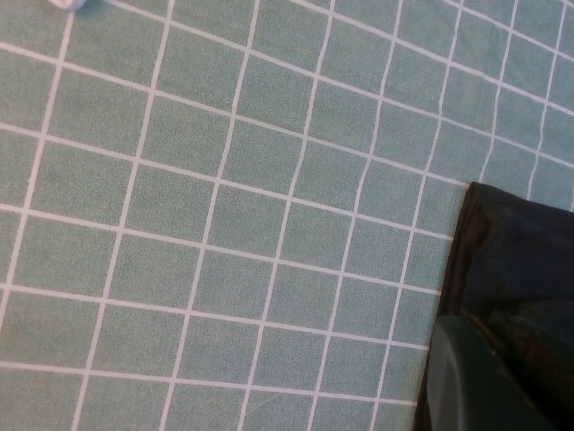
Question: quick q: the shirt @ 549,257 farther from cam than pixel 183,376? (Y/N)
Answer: Y

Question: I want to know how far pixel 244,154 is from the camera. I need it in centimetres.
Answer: 31.9 cm

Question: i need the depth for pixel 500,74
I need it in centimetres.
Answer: 39.5 cm

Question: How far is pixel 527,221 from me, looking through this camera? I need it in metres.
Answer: 0.394 m

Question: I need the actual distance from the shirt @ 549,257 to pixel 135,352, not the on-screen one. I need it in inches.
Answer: 12.0 in

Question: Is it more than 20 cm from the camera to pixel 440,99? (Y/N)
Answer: Y

